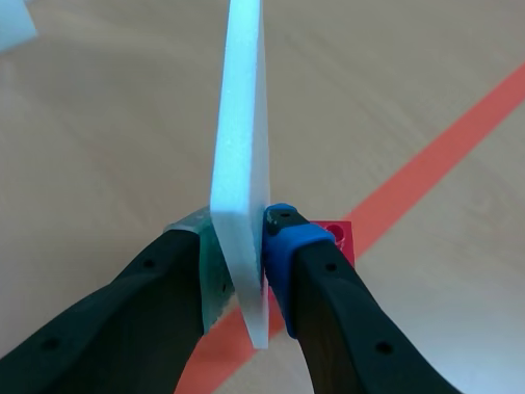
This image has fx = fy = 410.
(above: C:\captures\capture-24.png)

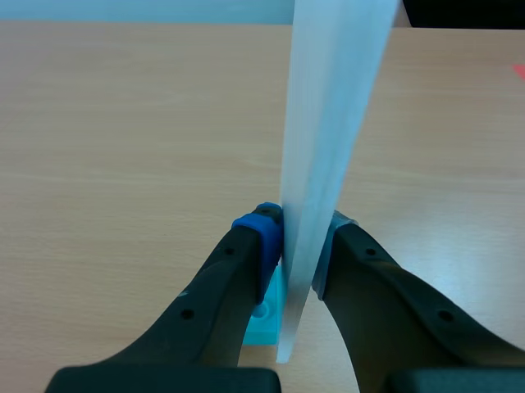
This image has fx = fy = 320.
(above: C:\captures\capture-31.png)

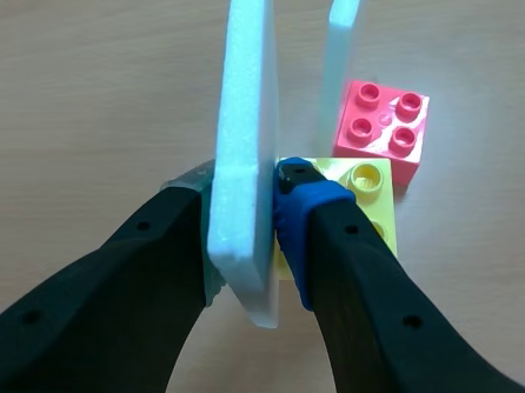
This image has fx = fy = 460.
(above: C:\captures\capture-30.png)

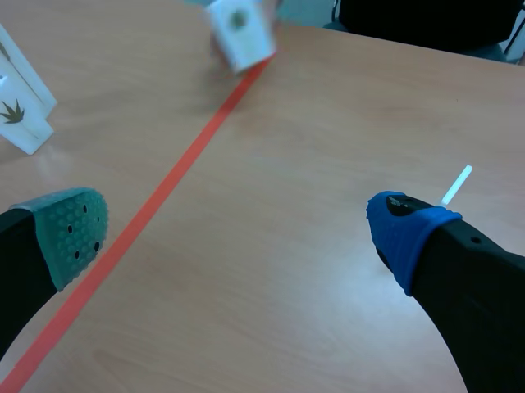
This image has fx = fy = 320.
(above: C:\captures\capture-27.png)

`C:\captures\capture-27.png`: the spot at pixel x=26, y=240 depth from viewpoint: 82 mm
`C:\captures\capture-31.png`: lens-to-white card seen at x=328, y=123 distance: 66 mm
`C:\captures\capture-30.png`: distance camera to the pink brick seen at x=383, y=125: 173 mm
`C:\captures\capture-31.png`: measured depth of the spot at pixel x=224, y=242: 109 mm
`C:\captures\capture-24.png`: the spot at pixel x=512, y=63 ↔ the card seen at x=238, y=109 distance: 306 mm
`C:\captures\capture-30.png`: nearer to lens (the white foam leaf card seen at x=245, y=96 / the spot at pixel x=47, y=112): the white foam leaf card seen at x=245, y=96
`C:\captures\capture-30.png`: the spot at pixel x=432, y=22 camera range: 224 mm
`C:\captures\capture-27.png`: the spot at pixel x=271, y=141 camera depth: 446 mm
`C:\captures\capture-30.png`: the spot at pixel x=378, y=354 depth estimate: 61 mm
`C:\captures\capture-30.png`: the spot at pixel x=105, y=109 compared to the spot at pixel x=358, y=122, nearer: the spot at pixel x=358, y=122
